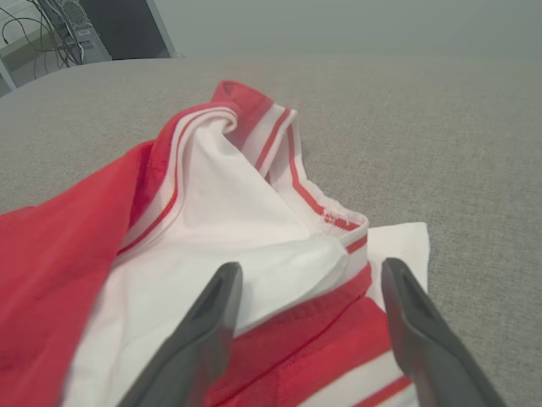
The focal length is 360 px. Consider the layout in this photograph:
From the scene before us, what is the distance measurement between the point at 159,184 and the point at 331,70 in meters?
0.215

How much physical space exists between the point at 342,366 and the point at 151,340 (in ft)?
0.191

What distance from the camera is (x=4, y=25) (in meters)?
2.340

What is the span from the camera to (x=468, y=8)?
1.741ft

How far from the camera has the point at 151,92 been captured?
38.1 cm

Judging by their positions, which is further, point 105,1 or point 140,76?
point 105,1

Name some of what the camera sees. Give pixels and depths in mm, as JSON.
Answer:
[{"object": "striped hem", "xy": [308, 356], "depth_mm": 110}]

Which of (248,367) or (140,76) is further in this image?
(140,76)

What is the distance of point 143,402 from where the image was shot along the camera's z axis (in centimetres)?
6.2

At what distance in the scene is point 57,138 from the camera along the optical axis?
349 millimetres

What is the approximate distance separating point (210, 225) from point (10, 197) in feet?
0.708

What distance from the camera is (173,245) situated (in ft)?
0.498

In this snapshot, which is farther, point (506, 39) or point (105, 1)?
point (105, 1)

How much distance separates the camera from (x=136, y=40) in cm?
168.2

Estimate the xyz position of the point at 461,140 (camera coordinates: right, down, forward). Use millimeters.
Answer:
(111, -37, 204)

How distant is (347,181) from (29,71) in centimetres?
246.1

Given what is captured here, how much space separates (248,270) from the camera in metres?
0.112

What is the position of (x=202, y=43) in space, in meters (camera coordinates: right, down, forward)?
(-0.152, -0.353, 0.852)
